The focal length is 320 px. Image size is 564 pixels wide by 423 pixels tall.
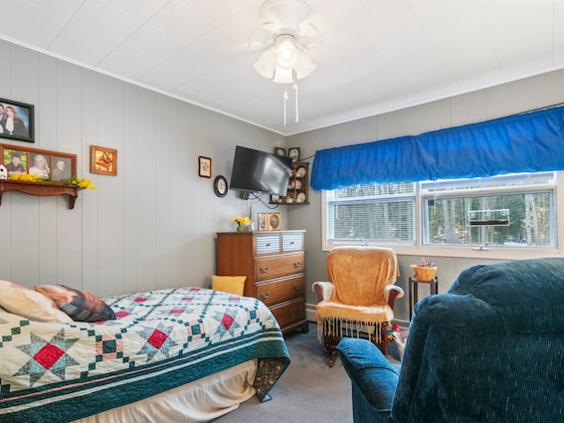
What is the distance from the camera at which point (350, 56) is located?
8.62 feet

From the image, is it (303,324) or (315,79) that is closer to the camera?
(315,79)

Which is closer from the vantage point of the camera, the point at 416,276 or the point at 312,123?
the point at 416,276

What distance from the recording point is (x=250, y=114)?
13.0ft

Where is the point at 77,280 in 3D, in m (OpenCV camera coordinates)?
(-1.66, 0.55, 2.55)

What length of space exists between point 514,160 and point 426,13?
5.46ft

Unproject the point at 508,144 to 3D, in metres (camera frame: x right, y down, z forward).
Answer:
(2.06, -0.61, 3.03)

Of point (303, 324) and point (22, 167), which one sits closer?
point (22, 167)

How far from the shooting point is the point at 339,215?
14.1 feet

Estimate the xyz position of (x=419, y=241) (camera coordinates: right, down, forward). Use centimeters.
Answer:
(150, 33, 362)

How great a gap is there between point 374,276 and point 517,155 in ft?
5.57

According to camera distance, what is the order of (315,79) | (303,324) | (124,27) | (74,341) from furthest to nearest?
(303,324), (315,79), (124,27), (74,341)

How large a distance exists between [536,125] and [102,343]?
369 cm

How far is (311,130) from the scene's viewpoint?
14.7 feet

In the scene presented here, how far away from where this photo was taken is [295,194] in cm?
450

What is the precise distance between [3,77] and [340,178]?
10.9ft

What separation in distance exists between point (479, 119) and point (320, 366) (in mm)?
2814

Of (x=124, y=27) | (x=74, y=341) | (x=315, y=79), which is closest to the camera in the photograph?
(x=74, y=341)

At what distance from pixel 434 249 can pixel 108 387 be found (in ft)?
10.4

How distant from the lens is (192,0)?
1922mm

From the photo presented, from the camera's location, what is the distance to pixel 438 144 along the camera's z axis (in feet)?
11.2

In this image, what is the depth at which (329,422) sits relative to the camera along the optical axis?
211 cm

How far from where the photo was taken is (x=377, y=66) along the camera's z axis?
2820mm
